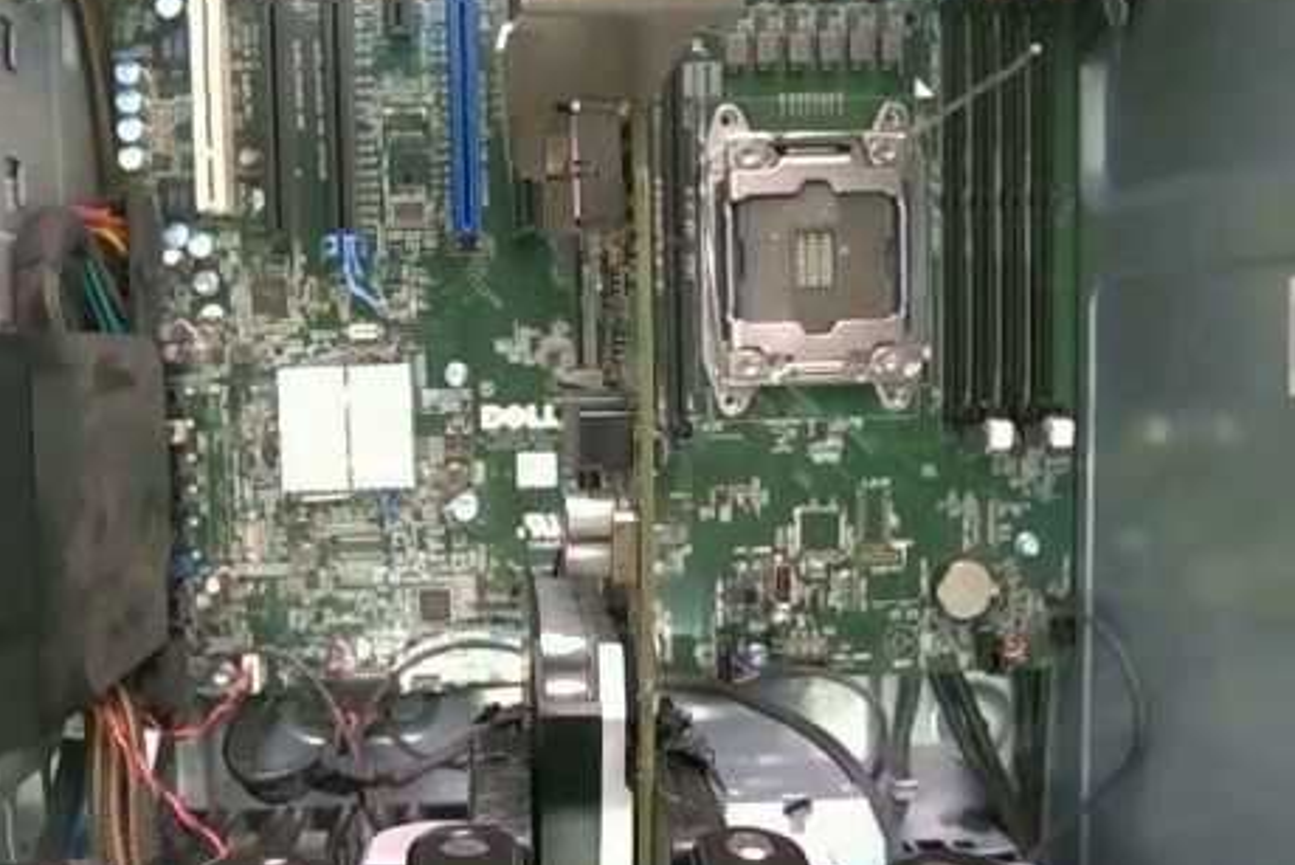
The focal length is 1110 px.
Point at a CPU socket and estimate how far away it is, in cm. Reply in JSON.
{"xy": [812, 283], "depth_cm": 37.1}
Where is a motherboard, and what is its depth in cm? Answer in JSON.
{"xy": [395, 311], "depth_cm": 37.0}
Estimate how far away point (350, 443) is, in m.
0.366
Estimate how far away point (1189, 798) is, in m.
0.318
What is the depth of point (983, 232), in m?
0.371
